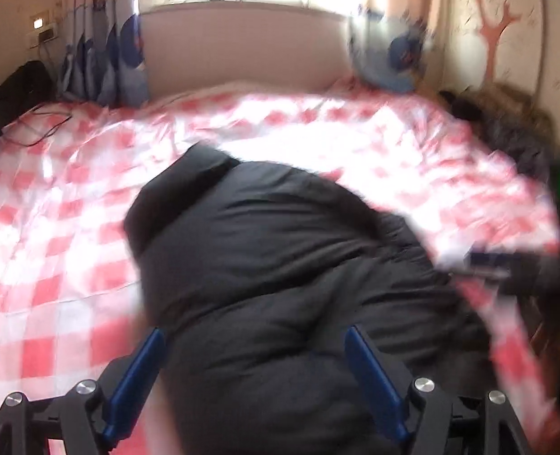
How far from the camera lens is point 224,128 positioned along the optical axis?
1.996 feet

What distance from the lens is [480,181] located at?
1.800ft

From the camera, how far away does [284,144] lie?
586 mm

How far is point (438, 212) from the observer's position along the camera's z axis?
1.453ft

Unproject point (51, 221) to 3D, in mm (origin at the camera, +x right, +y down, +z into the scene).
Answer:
(-395, -23, 364)

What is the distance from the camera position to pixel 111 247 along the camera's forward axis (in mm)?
343

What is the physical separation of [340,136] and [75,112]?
0.699m

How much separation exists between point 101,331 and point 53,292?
11.2cm

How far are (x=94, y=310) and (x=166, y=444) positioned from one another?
0.600ft

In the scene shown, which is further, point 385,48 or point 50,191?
point 385,48

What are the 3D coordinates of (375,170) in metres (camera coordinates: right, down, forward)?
(0.196, -0.118, 0.539)

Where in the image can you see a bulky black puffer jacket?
[276,282]

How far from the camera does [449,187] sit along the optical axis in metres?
0.519

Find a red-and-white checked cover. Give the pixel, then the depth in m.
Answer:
(28, 246), 0.316 m

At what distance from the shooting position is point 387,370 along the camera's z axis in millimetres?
80

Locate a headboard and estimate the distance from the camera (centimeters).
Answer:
[245,47], 83.7 centimeters

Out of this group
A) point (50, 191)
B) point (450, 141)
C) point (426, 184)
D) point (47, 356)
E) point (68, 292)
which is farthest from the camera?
point (450, 141)

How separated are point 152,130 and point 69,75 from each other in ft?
1.287

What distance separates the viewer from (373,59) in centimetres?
90.5

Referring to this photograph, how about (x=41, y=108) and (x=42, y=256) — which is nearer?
(x=42, y=256)
